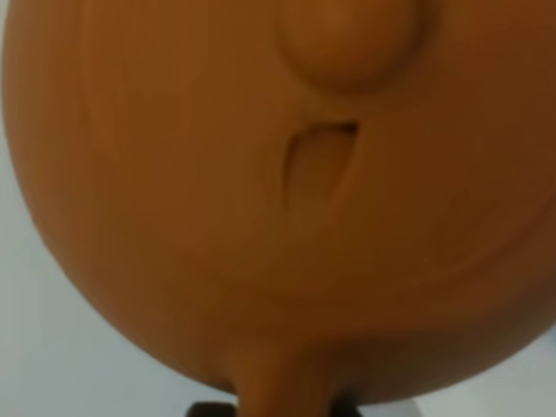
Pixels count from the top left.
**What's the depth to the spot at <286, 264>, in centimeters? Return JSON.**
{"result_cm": 9.8}

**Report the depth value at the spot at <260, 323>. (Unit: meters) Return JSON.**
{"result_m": 0.099}

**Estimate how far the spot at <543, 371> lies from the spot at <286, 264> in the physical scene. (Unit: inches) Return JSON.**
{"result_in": 5.6}

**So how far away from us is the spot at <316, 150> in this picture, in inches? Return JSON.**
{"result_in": 3.9}

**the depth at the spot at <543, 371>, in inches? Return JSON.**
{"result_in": 8.8}

